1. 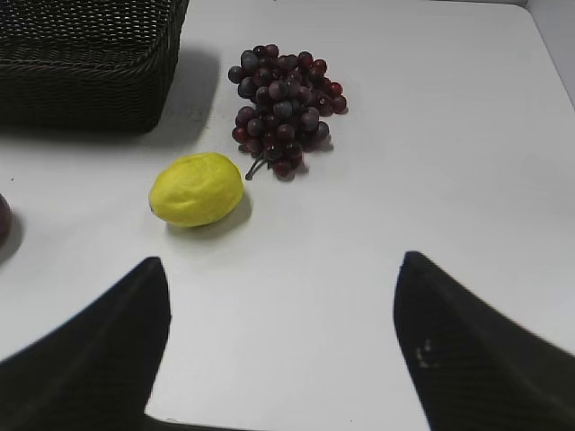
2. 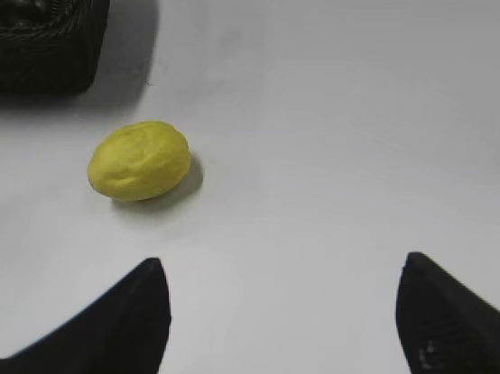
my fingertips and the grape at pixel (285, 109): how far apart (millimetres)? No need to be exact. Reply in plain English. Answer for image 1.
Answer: My estimate: 317 mm.
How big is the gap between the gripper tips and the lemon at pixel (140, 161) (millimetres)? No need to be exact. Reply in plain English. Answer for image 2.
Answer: Something like 253 mm.
